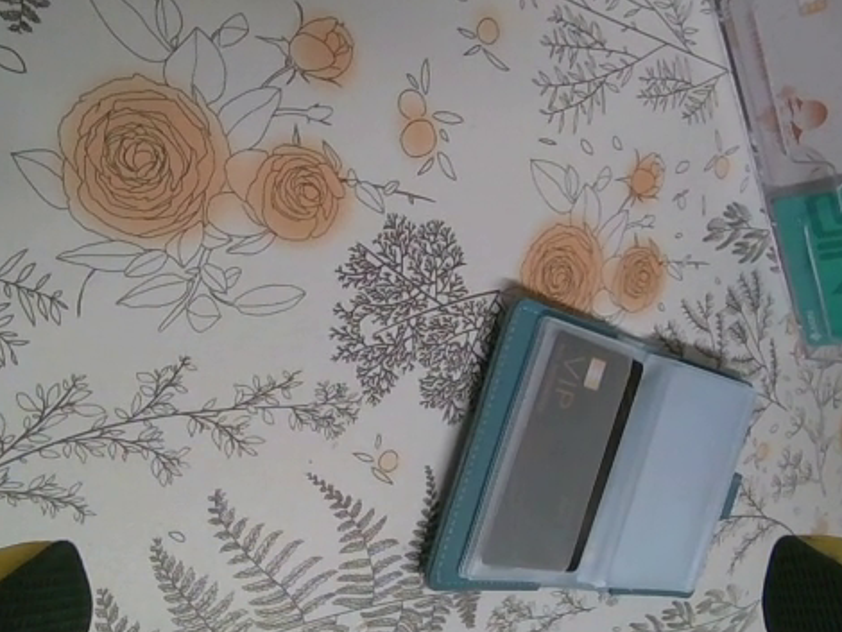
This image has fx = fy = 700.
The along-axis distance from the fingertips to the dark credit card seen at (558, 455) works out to 0.136 m.
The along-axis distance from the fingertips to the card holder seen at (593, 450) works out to 0.145 m.
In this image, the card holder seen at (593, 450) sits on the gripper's right.
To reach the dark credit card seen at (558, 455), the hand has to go right.
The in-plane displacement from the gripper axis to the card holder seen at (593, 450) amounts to 0.067 m to the right and 0.088 m down.
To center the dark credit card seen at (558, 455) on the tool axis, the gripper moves 0.051 m to the right and 0.084 m down.
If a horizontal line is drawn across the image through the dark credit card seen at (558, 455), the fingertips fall below it.
